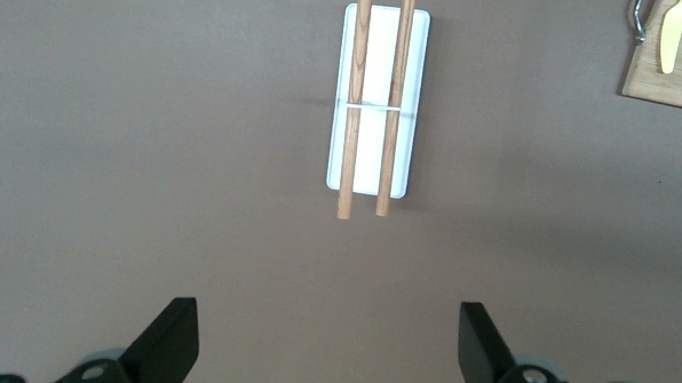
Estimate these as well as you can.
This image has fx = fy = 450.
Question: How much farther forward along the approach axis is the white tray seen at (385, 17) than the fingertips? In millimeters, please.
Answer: Only counting the approach direction, the white tray seen at (385, 17) is forward of the fingertip plane by 396 mm.

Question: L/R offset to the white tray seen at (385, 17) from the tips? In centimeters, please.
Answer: To line the gripper up with the white tray seen at (385, 17), it needs to move 4.4 cm to the right.

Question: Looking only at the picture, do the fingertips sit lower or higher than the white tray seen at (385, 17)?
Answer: In the picture, the fingertips appear lower than the white tray seen at (385, 17).

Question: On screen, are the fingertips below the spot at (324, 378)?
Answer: No.

